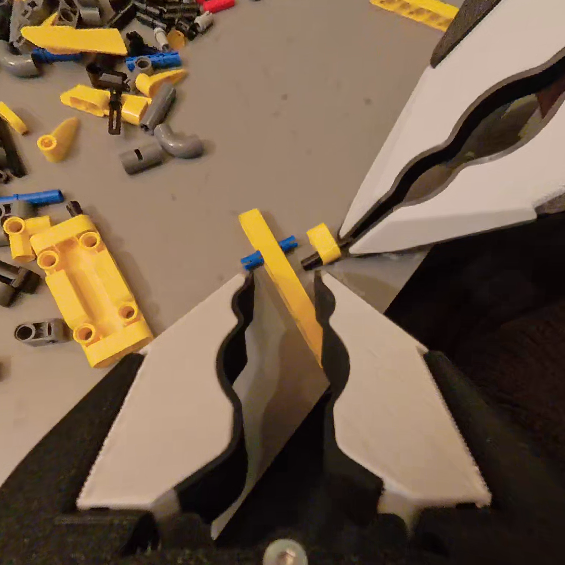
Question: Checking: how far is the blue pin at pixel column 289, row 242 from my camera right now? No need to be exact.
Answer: 160mm

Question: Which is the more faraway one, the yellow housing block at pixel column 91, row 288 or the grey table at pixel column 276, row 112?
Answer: The grey table

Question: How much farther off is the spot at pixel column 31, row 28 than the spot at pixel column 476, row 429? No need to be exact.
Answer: 101mm

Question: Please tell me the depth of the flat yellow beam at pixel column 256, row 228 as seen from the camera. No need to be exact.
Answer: 158mm

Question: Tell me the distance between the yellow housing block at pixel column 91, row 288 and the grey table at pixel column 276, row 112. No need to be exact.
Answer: 113mm

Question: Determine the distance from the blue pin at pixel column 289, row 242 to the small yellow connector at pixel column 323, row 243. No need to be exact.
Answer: 14mm

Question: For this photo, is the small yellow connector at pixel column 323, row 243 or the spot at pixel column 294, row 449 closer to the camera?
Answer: The spot at pixel column 294, row 449

